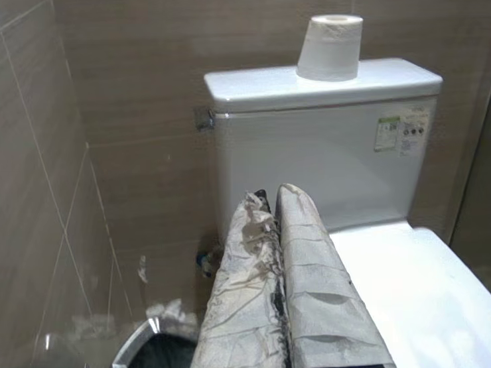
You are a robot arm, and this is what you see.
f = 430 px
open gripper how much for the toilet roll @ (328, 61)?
10.2 cm
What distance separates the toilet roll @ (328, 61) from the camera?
77.3 cm
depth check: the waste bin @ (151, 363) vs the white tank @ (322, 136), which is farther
the waste bin
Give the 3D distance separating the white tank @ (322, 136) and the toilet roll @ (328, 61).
13.3 cm
